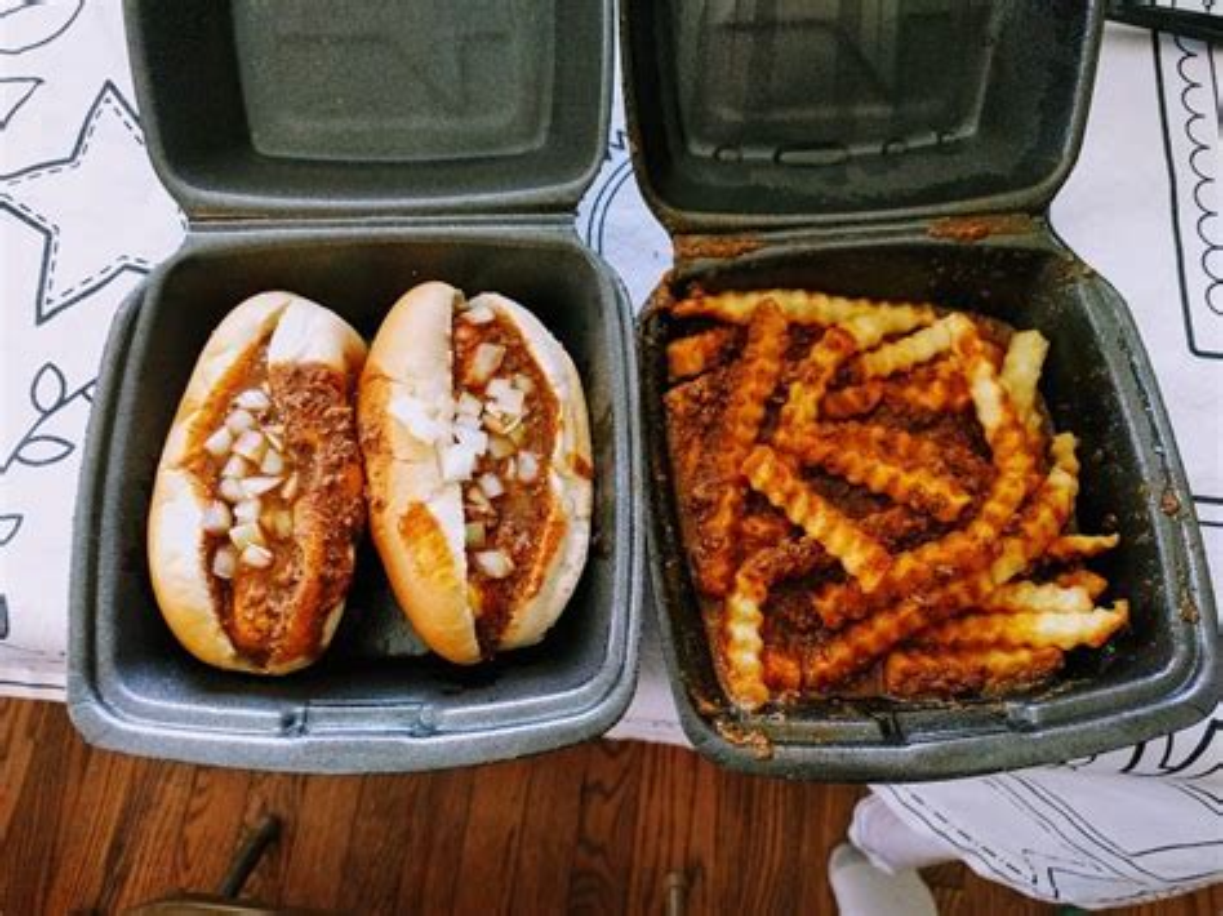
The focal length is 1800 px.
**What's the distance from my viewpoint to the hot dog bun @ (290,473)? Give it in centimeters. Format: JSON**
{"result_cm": 71.2}

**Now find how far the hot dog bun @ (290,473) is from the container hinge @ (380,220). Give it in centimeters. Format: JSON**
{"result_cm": 11.2}

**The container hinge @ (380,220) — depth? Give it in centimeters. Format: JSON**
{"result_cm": 73.9}

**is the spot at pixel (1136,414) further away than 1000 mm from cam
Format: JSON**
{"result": false}

